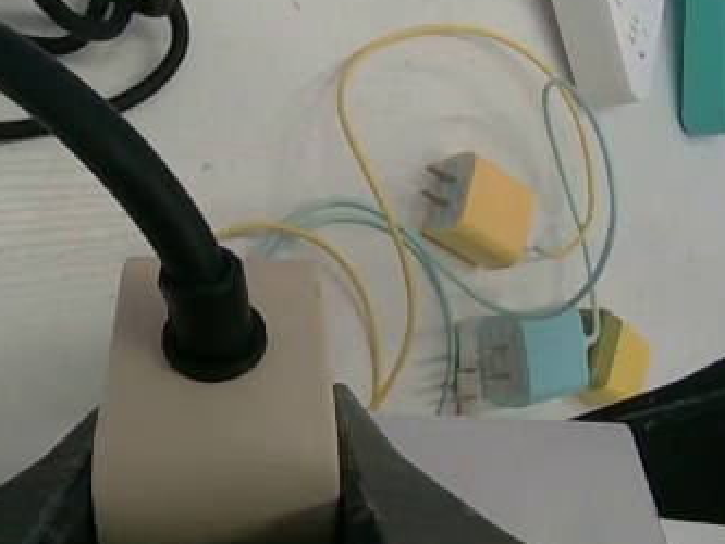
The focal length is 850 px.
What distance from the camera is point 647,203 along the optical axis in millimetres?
523

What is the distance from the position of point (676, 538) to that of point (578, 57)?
0.282m

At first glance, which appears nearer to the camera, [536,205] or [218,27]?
[218,27]

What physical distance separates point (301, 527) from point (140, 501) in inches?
0.74

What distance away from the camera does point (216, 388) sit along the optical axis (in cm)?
10.3

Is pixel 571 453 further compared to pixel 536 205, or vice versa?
pixel 536 205

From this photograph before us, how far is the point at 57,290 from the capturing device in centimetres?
29.3

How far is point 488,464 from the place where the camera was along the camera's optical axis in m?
0.163

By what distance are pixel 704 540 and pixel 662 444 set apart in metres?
0.402

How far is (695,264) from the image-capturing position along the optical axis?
0.549m

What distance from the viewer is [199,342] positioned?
10.0 centimetres

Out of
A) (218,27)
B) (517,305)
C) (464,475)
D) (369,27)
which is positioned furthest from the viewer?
(517,305)

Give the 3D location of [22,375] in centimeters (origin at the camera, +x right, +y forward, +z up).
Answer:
(-11.7, 28.3, -3.6)

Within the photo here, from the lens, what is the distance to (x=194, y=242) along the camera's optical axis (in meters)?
0.095

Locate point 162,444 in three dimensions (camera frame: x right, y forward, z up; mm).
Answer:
(-23, 96, -20)

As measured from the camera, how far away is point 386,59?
0.400 metres

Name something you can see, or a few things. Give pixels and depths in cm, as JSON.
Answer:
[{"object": "power strip", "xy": [216, 453], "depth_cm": 9.7}]
